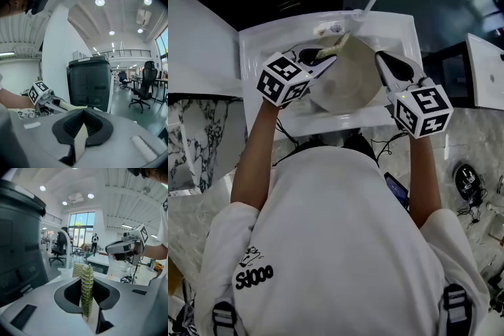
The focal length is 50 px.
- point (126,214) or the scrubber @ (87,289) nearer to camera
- the scrubber @ (87,289)
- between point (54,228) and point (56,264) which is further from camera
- point (54,228)
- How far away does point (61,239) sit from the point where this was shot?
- about 1.27 metres
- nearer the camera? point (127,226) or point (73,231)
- point (127,226)
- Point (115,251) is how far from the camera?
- about 0.15 metres
